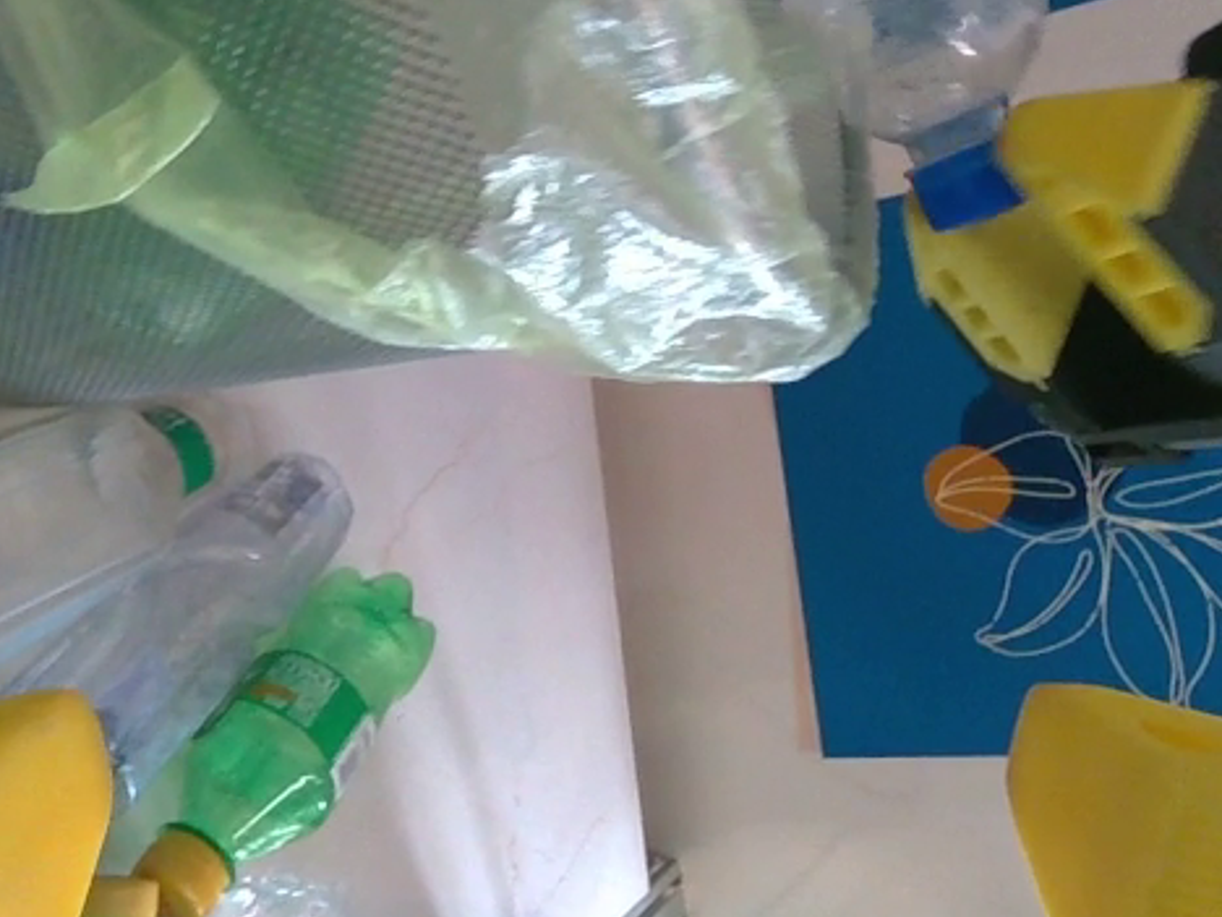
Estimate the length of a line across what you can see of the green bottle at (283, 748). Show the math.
True span ≈ 15.5 cm
Edge pixels: (160, 901), (411, 590)
Apparent span = sqrt((411 - 160)^2 + (901 - 590)^2) = 400 px
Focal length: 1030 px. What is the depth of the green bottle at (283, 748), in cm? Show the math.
Distance from the camera = focal length * true span / apparent span = 1030 * 15.5 / 400 = 39.9 cm
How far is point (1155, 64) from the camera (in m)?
0.719
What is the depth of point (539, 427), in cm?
71.8
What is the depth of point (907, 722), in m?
0.745
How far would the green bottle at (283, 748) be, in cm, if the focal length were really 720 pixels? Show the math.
Distance from the camera = focal length * true span / apparent span = 720 * 15.5 / 400 = 27.9 cm
